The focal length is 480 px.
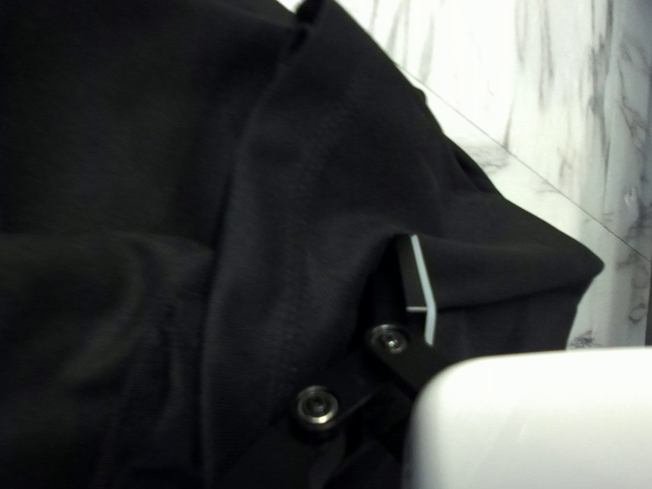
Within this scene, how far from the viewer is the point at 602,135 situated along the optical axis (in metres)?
0.391

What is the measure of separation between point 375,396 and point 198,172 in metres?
0.073

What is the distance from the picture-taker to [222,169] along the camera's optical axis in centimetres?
13.1

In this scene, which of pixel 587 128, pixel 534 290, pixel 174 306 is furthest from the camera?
pixel 587 128

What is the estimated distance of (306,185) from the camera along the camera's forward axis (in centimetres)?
13.5

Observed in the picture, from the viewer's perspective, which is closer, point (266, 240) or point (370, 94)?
point (266, 240)

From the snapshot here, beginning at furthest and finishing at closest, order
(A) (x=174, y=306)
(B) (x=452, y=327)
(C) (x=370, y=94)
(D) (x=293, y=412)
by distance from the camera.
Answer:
(B) (x=452, y=327)
(C) (x=370, y=94)
(A) (x=174, y=306)
(D) (x=293, y=412)

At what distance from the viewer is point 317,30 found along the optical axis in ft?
0.453

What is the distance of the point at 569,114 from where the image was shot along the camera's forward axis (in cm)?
34.3

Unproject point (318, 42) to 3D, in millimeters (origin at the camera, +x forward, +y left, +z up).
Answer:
(138, 2, 58)

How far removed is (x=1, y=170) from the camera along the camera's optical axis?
10.1 centimetres

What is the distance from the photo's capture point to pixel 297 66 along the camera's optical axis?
0.448ft

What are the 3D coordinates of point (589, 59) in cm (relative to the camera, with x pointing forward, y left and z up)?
(36.7, -20.7, 14.5)

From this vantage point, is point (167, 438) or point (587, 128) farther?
point (587, 128)

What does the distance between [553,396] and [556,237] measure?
0.160m

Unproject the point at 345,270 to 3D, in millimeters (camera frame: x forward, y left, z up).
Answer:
(132, -6, -7)

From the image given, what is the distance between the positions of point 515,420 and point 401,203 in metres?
0.098

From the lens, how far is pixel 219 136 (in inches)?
5.19

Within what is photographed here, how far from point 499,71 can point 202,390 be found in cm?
24.7

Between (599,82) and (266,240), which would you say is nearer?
(266,240)

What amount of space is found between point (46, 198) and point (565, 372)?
0.109m

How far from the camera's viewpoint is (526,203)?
29.7cm

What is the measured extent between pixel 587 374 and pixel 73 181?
11.1 centimetres
